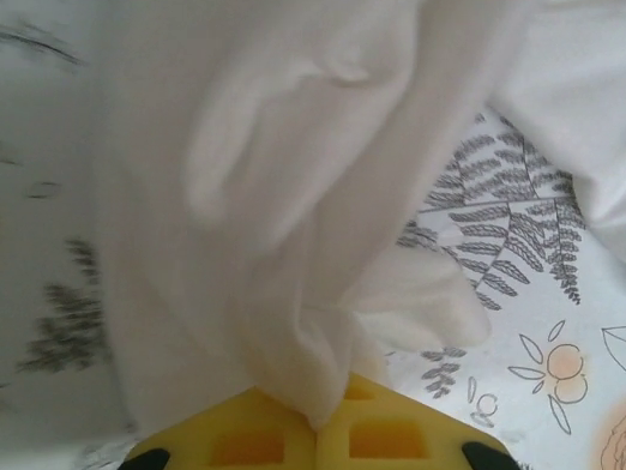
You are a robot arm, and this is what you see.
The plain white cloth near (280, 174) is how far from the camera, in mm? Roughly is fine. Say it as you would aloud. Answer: ninety-nine millimetres
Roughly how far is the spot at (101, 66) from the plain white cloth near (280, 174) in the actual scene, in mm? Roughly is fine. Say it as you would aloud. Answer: forty-nine millimetres
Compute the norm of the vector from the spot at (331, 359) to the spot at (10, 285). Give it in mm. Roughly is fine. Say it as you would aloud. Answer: seventy-seven millimetres
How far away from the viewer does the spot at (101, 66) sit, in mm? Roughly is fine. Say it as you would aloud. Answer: one hundred five millimetres
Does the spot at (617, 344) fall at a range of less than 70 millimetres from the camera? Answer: nope
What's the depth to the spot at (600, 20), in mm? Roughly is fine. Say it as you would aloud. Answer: one hundred four millimetres
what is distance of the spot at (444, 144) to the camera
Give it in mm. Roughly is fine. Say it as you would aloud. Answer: ninety-eight millimetres
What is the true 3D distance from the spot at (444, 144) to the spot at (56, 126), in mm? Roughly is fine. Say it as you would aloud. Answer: eighty-seven millimetres
